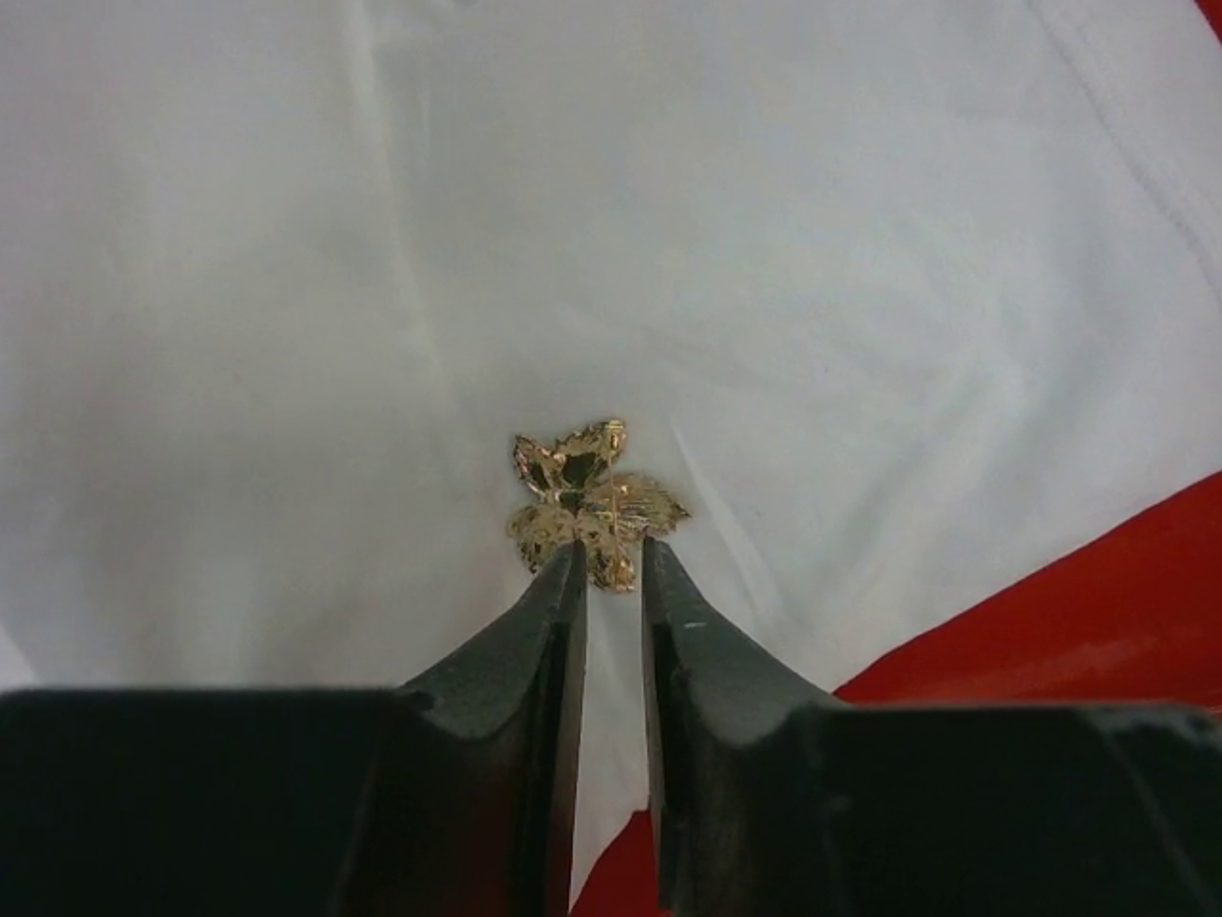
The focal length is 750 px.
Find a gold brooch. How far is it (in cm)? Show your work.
Position in the image: (592, 505)
Edge pixels: (595, 584), (603, 422)
Span in the image = √((603 − 595)² + (584 − 422)²) = 162 px
Real span ≈ 3.9 cm
Distance from the camera = focal length × real span ÷ span in the image = 750 × 3.9 ÷ 162 = 18.1 cm
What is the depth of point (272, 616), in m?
0.186
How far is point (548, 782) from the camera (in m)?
0.072
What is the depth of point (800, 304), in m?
0.160
